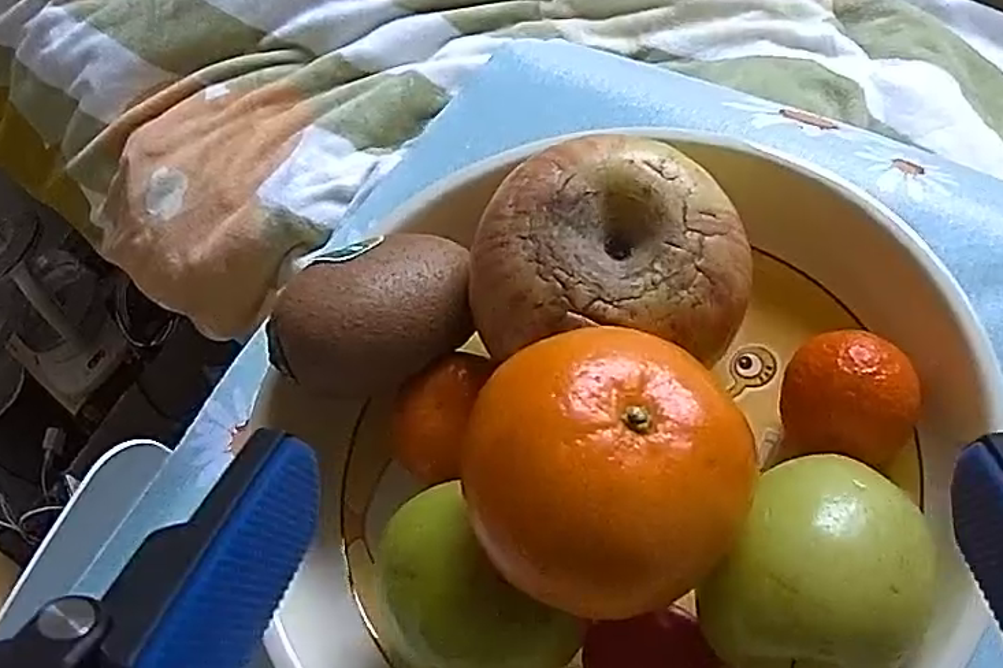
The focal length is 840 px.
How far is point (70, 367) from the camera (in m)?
0.997
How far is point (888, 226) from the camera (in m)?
0.221
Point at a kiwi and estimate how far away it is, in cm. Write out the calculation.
Location: (363, 315)
Edge pixels: (365, 245), (374, 394)
Size in the image = sqrt((374 - 365)^2 + (394 - 245)^2) = 149 px
Real size: about 3.9 cm
Depth = focal length * real size / size in the image = 840 * 3.9 / 149 = 22.0 cm
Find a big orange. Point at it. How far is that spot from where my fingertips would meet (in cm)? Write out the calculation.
Where the fingertips would meet: at (633, 448), depth: about 12.9 cm
Big orange: at (606, 463), depth: about 14.5 cm
Forward = object depth - fingertip depth = 14.5 - 12.9 = 1.6 cm
Right of the fingertips: about -0.5 cm
Down from the fingertips: about 0.7 cm
Straight-line distance = sqrt(forward^2 + right^2 + down^2) = sqrt(1.6^2 + (-0.5)^2 + 0.7^2) = 1.8 cm
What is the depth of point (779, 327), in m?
0.242
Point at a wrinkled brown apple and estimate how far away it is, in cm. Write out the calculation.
Location: (606, 227)
Edge pixels: (473, 246), (750, 250)
Size in the image = sqrt((750 - 473)^2 + (250 - 246)^2) = 277 px
Real size: about 6.7 cm
Depth = focal length * real size / size in the image = 840 * 6.7 / 277 = 20.3 cm
